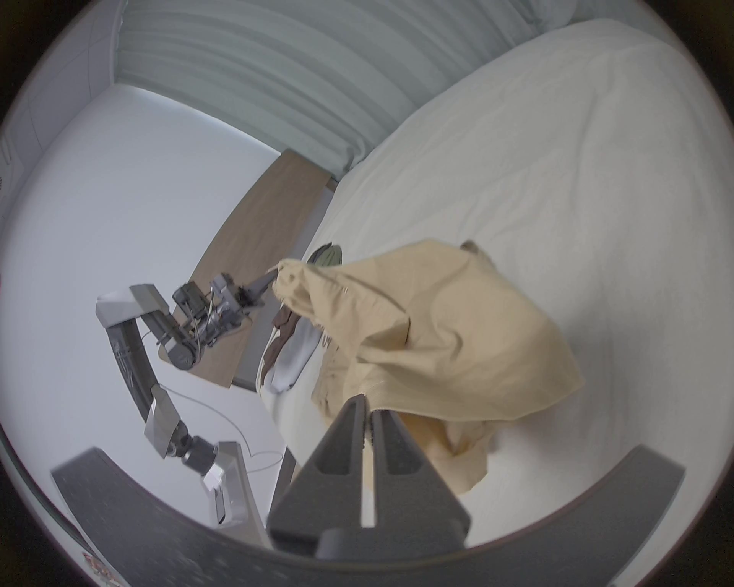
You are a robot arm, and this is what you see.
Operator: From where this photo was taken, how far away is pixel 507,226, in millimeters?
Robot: 193
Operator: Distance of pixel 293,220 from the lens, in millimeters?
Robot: 1129
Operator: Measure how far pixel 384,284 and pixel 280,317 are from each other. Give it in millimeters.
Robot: 497
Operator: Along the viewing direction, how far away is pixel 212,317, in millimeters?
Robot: 311
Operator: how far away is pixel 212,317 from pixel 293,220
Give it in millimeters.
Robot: 968
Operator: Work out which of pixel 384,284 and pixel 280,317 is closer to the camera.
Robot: pixel 384,284
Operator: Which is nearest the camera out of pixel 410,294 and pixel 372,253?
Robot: pixel 410,294
